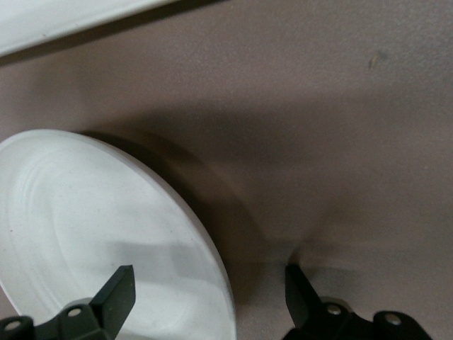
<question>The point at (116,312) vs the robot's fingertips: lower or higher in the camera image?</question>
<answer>The point at (116,312) is lower in the camera image.</answer>
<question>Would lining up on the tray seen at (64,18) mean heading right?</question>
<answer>no</answer>
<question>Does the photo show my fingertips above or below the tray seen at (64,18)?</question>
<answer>The fingertips appear below the tray seen at (64,18) in the photo.</answer>
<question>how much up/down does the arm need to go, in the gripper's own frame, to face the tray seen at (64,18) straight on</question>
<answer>Moving 14.1 centimetres up aligns it.</answer>
